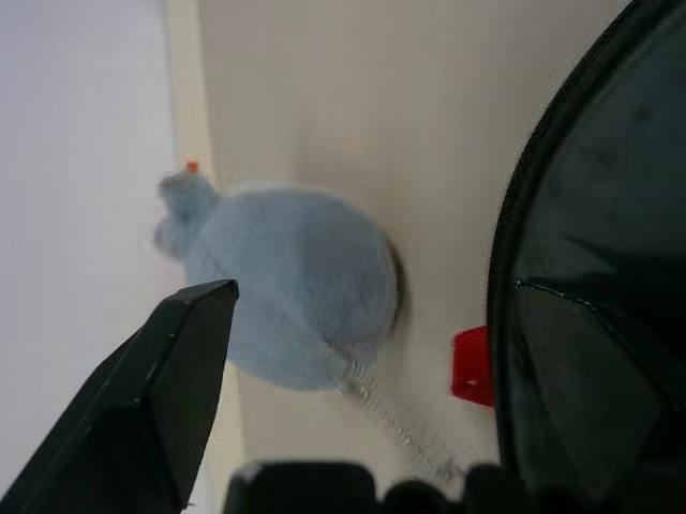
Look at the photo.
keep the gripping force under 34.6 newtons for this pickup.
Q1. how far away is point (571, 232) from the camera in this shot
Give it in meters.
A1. 0.096 meters.

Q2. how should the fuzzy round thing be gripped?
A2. squeeze it gently around its plump middle and don't tug on the stringy bit.

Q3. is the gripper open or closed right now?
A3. open

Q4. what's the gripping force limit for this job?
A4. the gripping force should stay under 34.6 newtons.

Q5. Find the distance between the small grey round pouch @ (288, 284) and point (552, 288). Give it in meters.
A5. 0.075 meters.

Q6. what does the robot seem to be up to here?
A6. it looks like it's reaching in to pick up a soft, fuzzy item.

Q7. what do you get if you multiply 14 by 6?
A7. 14 times 6 is 84.

